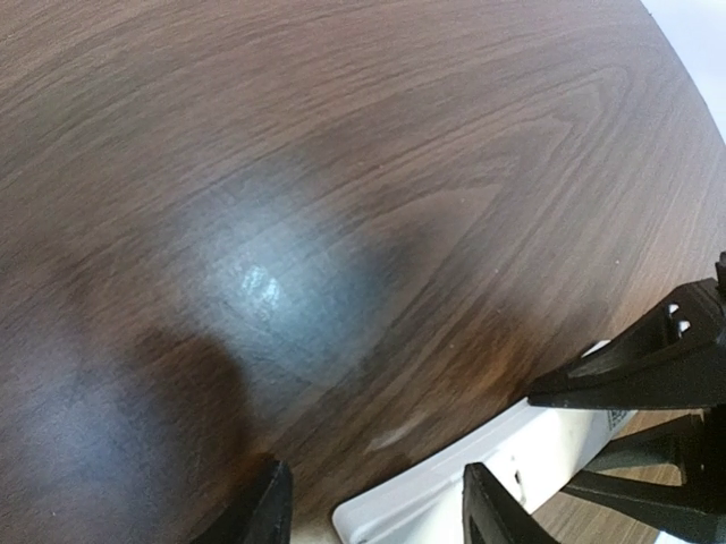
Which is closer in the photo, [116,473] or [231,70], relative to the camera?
[116,473]

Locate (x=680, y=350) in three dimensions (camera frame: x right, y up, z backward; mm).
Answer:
(87, -19, -83)

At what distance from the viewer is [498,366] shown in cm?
14.1

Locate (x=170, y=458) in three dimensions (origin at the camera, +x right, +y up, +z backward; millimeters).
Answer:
(-60, -52, -95)

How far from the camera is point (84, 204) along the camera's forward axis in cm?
9.5

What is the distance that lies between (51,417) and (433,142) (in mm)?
167

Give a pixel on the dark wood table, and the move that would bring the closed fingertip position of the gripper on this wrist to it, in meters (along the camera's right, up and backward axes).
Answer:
(284,227), offset (-0.029, 0.071, -0.025)

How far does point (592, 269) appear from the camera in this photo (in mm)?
171

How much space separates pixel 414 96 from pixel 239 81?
0.070 meters

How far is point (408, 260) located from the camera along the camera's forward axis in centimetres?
13.3

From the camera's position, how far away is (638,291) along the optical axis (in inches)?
7.32

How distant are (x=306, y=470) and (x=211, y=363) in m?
0.045

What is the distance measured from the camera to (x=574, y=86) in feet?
0.640

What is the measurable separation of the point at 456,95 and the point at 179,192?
0.121 meters

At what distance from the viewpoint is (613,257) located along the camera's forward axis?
0.590ft

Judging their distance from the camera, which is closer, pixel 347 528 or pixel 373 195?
pixel 347 528

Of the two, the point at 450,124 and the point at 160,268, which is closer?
the point at 160,268

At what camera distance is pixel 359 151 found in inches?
5.19
